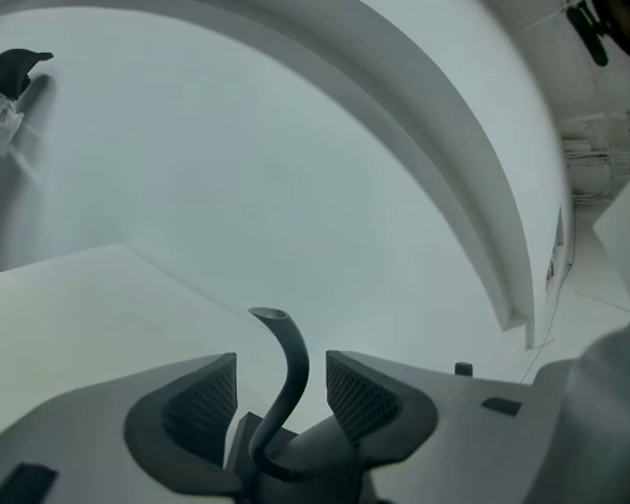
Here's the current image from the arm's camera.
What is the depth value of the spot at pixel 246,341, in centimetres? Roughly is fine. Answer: The depth is 34 centimetres.
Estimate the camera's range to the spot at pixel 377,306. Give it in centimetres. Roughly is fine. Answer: It's about 53 centimetres away.
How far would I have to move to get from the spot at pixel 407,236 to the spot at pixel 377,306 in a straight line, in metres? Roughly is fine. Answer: Looks like 0.21 metres.
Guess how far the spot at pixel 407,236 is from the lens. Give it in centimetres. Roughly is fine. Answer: Close to 52 centimetres.
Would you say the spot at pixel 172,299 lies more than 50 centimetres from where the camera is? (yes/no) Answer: No.
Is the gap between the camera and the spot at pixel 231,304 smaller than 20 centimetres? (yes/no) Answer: No.
